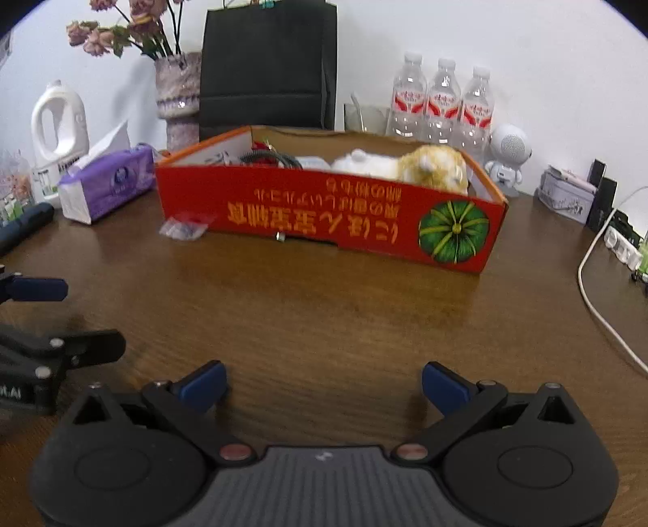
Out of the spot at pixel (220, 226) and the spot at pixel (404, 93), which is closer in? Answer: Looking at the spot at pixel (220, 226) and the spot at pixel (404, 93), what sits nearer the lens is the spot at pixel (220, 226).
Tell me the distance from the camera to the spot at pixel (278, 242). [cm] Answer: The camera is separated from the spot at pixel (278, 242) by 27.0 cm.
Estimate how far from the lens the spot at pixel (175, 352) is. [cm] Answer: The depth of the spot at pixel (175, 352) is 16.7 cm.
Report the depth value at the spot at pixel (425, 84). [cm] Answer: Seen from the camera, the spot at pixel (425, 84) lies at a depth of 42.5 cm.
How far from the spot at pixel (212, 141) is the spot at pixel (425, 84), in cm? Answer: From the spot at pixel (425, 84) to the spot at pixel (212, 141) it is 38.3 cm.
Does the spot at pixel (114, 251) lie beyond 17 cm of the camera? True or false? Answer: true
